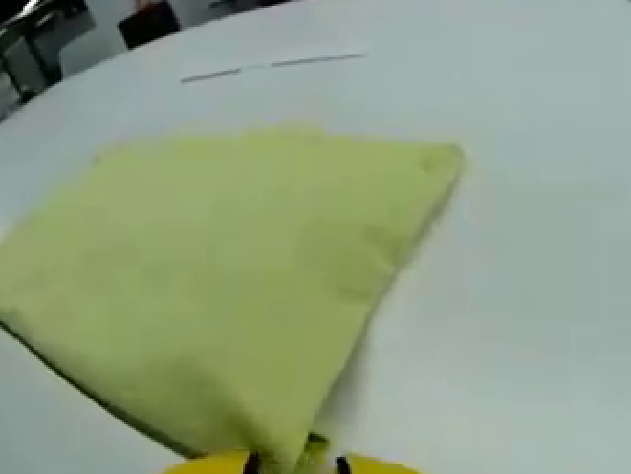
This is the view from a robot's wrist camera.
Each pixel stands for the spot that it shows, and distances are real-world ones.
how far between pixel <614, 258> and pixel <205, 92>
About 47.7 cm

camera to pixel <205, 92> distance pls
About 48.7 cm

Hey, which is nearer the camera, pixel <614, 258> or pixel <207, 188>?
Pixel <614, 258>

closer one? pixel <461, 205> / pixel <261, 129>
Pixel <461, 205>

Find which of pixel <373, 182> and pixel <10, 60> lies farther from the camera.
Pixel <10, 60>

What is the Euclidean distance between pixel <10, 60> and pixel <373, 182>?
About 565.6 cm

